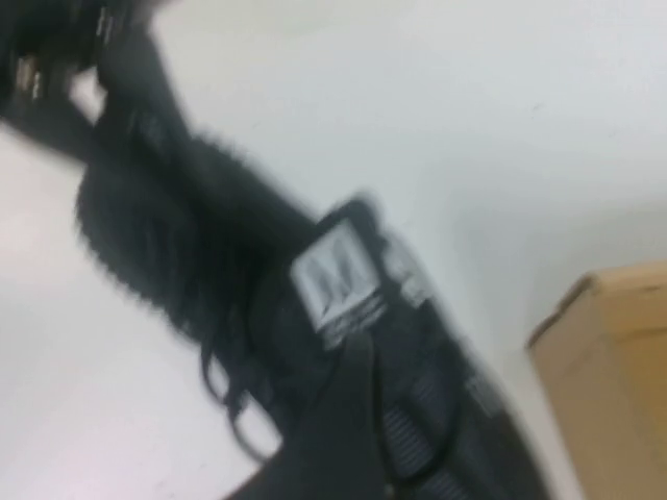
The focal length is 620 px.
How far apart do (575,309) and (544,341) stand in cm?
6.7

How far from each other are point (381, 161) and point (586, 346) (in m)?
0.265

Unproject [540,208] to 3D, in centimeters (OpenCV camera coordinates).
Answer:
(19.0, -4.3, 55.6)

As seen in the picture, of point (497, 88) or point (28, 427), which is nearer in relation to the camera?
point (28, 427)

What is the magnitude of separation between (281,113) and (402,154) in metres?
0.126

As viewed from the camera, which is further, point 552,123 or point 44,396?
point 552,123

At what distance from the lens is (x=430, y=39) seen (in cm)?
66.4

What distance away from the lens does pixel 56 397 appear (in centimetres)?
47.0

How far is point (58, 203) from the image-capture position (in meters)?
0.552

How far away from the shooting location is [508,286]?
1.699 feet

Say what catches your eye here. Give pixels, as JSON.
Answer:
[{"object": "shoe", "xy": [208, 240]}]

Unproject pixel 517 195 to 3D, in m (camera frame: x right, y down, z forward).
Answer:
(0.173, -0.055, 0.563)

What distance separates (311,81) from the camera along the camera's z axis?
63.4 cm

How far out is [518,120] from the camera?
1.992ft

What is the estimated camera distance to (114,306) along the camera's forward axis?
0.504 metres

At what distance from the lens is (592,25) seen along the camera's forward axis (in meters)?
0.670

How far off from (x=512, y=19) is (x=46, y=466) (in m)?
0.611

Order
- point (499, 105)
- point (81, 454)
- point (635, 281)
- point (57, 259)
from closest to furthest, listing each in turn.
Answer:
point (635, 281)
point (81, 454)
point (57, 259)
point (499, 105)
